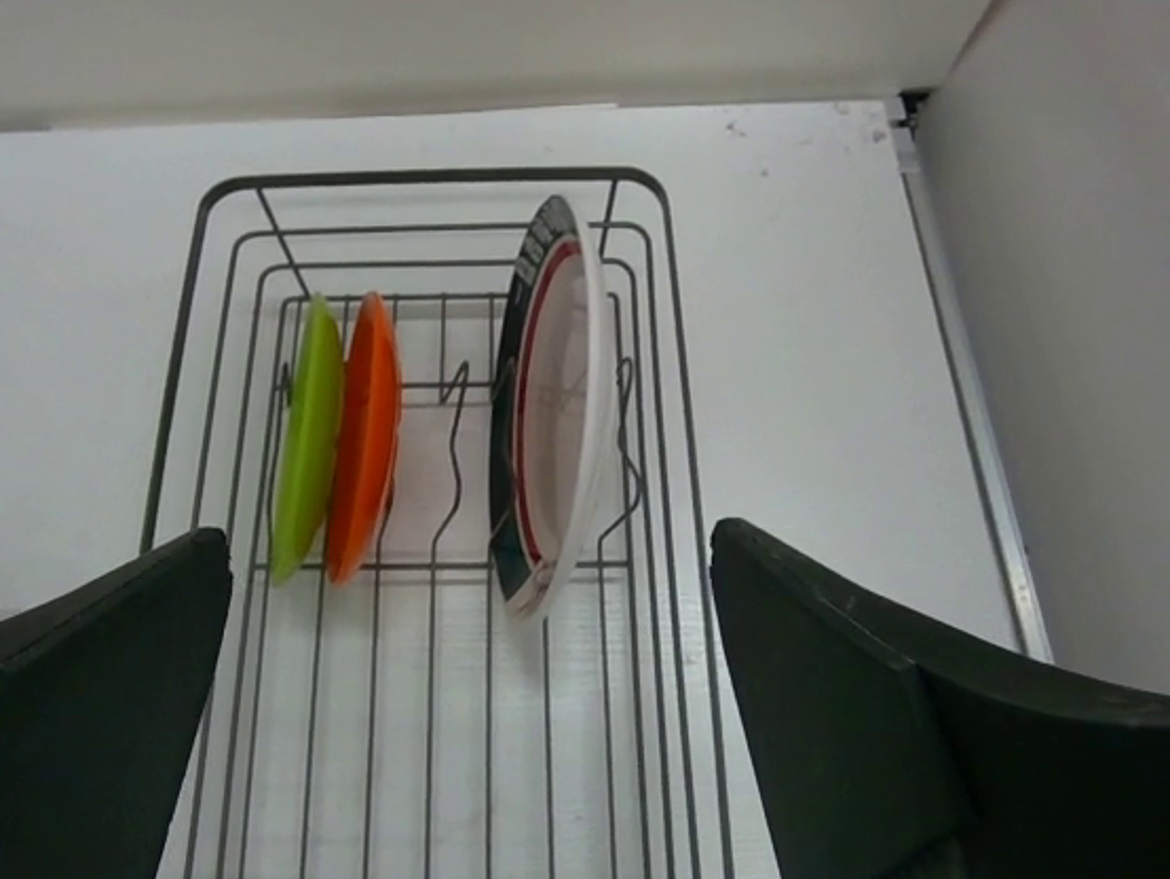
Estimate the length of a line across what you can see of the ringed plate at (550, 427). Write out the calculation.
Real size ≈ 18.7 cm
Edge pixels: (519, 613), (578, 220)
Size in pixels = √((578 − 519)² + (613 − 220)²) = 397 px
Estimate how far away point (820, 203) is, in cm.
56.5
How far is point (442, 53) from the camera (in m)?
0.57
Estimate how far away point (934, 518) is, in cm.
47.9
